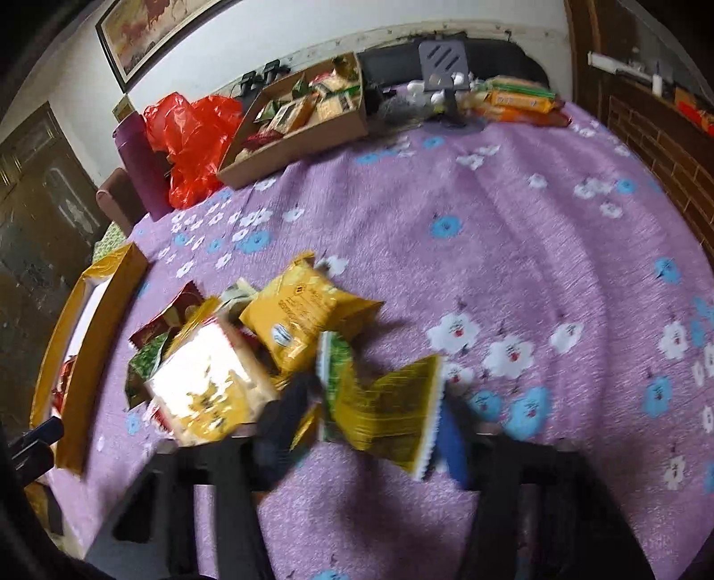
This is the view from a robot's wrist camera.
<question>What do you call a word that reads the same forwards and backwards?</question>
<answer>A palindrome</answer>
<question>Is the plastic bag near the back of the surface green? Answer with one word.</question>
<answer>No</answer>
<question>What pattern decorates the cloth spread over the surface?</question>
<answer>White and blue flowers</answer>
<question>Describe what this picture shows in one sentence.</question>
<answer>A black gripper is over a purple floral cloth with a pile of small snack packets, with open boxes, a red plastic bag and other items around it.</answer>
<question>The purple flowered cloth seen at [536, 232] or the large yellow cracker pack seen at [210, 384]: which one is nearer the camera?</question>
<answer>the large yellow cracker pack</answer>
